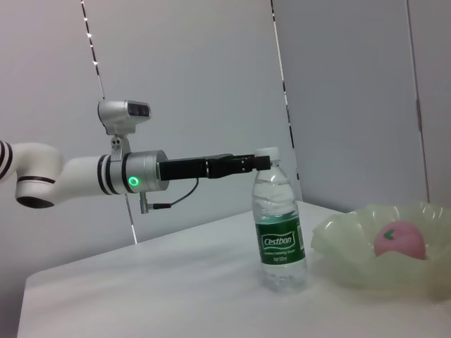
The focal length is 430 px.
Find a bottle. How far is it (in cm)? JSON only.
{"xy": [275, 207], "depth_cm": 54.7}
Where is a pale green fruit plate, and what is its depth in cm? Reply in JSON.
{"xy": [345, 236], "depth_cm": 63.6}
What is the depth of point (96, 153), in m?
0.87
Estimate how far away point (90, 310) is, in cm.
61.5
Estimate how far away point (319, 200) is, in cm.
96.6
